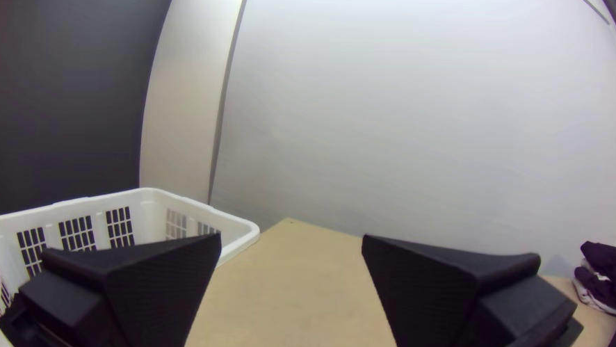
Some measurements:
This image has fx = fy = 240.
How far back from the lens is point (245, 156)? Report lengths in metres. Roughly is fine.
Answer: 0.79 m.
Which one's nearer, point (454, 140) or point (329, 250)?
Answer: Point (329, 250).
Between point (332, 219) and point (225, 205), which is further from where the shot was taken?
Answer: Point (225, 205).
